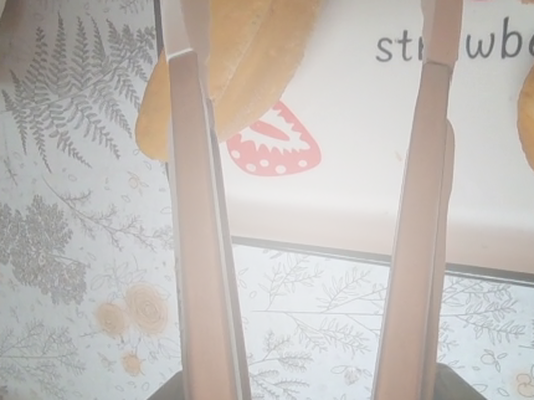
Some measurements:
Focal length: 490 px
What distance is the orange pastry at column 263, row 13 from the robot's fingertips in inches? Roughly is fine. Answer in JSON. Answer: {"value_in": 6}
